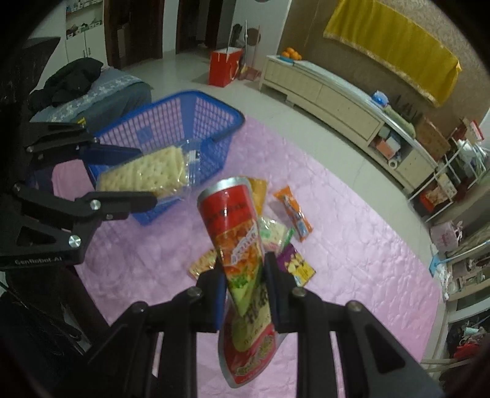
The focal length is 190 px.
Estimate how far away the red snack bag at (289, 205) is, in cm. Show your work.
Real span ≈ 10.1 cm
Edge pixels: (280, 189), (307, 236)
Span in the image = √((307 - 280)² + (236 - 189)²) = 54 px
Depth = focal length · real span / span in the image = 190 · 10.1 / 54 = 35.5 cm
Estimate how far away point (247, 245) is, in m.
0.105
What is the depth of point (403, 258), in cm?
35.1
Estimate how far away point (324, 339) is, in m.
0.048
